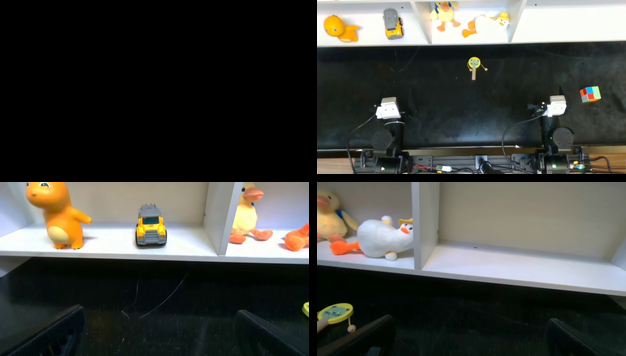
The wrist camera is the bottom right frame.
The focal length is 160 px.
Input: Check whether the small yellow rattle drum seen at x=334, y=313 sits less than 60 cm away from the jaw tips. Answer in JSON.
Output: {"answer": true}
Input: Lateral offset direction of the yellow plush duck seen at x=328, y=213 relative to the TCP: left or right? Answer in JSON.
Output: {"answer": "left"}
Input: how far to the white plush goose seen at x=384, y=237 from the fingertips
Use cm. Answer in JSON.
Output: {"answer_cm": 27.7}
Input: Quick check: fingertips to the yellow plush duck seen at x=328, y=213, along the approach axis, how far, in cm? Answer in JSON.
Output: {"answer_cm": 29.9}
